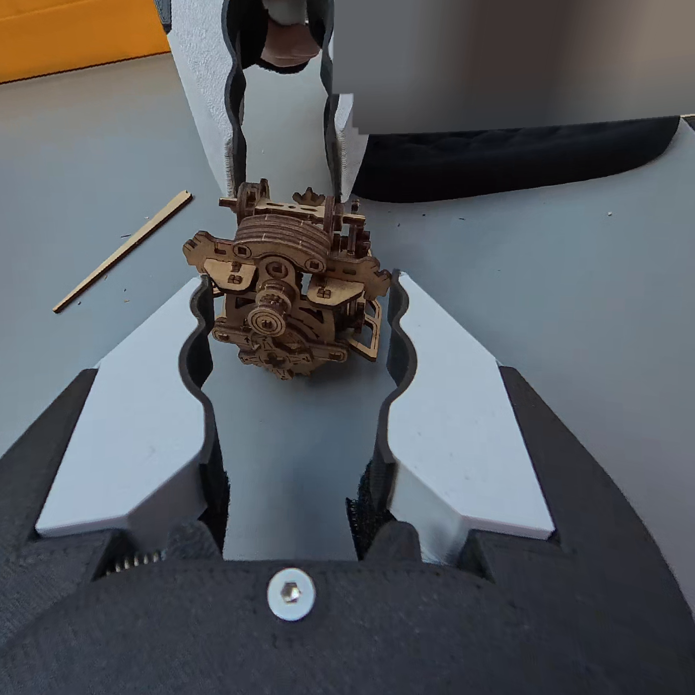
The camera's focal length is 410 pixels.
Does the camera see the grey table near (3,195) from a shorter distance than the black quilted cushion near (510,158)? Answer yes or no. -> No
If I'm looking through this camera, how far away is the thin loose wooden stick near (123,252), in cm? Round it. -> Approximately 22 cm
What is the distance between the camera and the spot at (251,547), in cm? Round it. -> Approximately 15 cm
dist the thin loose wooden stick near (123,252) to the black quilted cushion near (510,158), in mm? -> Approximately 217 mm
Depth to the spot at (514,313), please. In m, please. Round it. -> Approximately 0.19 m
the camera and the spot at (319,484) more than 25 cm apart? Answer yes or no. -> No
